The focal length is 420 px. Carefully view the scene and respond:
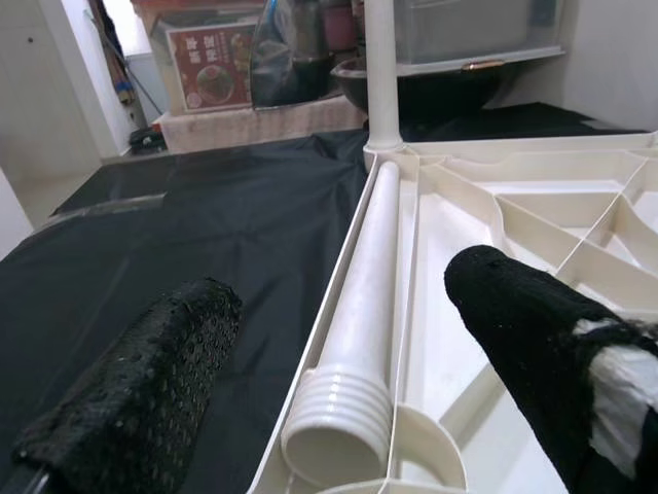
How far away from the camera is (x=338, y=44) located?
1019 mm

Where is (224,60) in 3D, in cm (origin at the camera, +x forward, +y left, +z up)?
(95.5, 25.4, 42.3)

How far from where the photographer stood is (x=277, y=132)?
998 mm

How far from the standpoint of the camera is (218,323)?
0.09 metres

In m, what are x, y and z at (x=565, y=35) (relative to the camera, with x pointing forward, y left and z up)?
(0.668, -0.367, 0.335)

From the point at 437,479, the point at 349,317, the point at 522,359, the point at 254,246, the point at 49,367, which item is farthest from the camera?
the point at 254,246

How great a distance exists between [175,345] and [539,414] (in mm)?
65

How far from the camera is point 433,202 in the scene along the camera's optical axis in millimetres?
431

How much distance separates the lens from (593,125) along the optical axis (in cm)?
60.8

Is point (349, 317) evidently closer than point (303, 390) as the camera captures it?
No

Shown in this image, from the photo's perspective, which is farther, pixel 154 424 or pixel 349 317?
pixel 349 317

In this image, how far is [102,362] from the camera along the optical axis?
0.220 feet

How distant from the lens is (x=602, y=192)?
1.150 ft

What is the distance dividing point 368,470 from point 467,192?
12.17 inches

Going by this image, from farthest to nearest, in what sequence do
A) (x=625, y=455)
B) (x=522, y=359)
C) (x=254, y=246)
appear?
(x=254, y=246)
(x=522, y=359)
(x=625, y=455)

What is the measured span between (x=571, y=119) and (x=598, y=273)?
465 mm

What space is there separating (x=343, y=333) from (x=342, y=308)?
0.03 meters

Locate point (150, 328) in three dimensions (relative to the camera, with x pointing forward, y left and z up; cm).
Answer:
(7.3, 3.3, -1.5)

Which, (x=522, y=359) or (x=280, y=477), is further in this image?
(x=280, y=477)

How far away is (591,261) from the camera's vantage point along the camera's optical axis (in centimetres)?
28.1

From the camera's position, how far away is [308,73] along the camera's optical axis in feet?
3.28

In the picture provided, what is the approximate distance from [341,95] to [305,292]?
2.567ft

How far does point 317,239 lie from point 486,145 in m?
0.25
